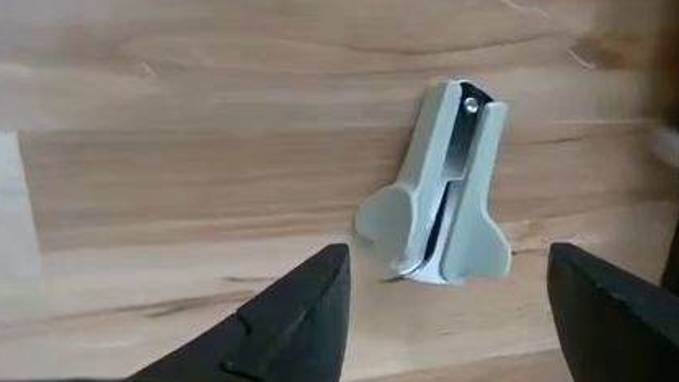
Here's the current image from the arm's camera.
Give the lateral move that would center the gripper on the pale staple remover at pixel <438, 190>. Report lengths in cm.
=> Probably 0.1 cm to the left.
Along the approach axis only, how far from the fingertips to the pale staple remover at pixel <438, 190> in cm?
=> The pale staple remover at pixel <438, 190> is 5.1 cm ahead.
